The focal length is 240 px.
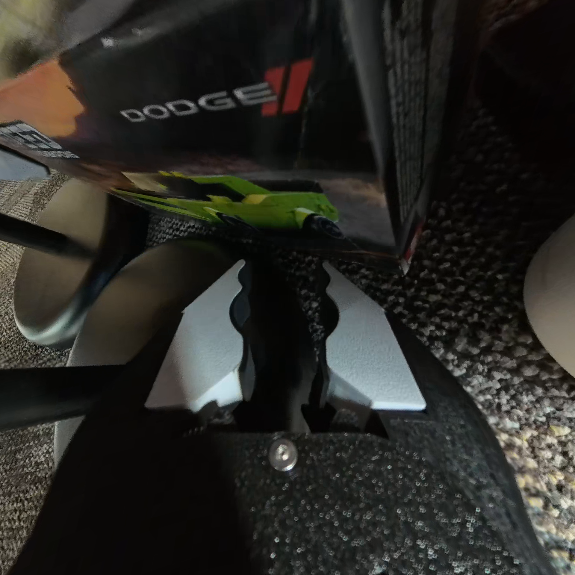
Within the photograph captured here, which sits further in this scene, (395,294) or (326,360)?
(395,294)

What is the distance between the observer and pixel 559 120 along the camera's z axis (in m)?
0.11

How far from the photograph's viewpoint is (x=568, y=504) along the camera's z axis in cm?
9.3

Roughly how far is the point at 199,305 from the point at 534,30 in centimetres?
20.5

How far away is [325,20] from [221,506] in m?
0.07

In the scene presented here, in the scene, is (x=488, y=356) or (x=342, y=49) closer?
(x=342, y=49)

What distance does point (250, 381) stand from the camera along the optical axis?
0.08 m

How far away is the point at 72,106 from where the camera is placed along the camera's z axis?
6.5 cm

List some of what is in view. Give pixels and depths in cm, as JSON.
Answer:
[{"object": "white cylinder", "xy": [553, 305], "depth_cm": 8.8}]

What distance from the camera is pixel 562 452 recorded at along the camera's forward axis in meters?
0.10

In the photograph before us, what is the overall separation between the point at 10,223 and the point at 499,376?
1.410 feet

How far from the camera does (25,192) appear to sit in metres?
0.53

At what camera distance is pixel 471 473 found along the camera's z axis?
50 millimetres

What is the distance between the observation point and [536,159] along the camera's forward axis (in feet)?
0.41

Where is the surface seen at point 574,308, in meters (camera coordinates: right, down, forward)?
(0.093, 0.007, 0.078)

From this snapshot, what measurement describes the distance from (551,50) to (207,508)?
21.4cm

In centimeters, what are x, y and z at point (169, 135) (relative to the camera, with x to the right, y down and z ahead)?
(-3.2, -4.1, 6.5)
